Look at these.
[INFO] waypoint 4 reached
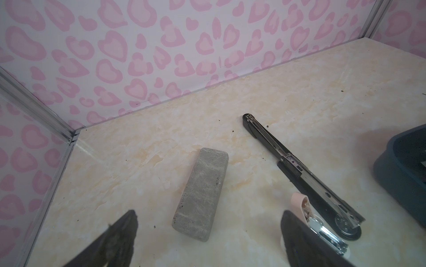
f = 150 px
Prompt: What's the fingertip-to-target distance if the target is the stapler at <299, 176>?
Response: 0.260 meters

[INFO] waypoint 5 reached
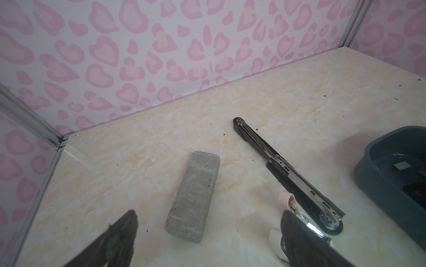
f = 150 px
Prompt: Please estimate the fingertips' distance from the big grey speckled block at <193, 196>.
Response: 0.204 meters

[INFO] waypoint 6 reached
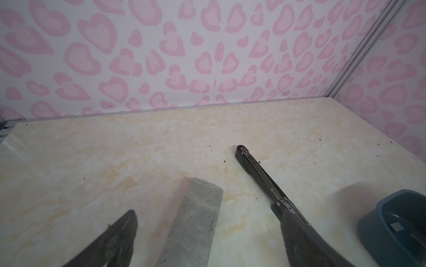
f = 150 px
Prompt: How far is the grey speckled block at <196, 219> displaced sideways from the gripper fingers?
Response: left: 0.016 meters

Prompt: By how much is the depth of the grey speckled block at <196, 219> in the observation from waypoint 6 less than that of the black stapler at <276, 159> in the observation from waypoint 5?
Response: 0.078 meters

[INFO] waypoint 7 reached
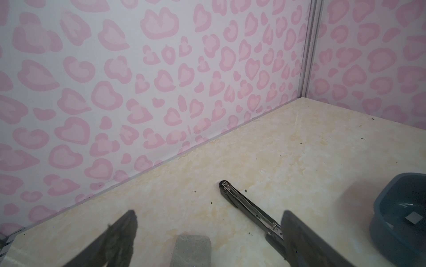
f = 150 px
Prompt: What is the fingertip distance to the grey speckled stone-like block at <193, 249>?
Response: 0.224 meters

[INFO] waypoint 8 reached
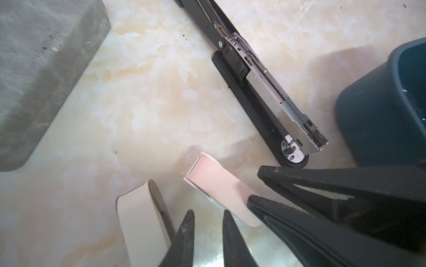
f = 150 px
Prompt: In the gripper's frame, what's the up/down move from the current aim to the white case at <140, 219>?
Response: down: 0.004 meters

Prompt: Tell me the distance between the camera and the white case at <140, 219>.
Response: 0.098 meters

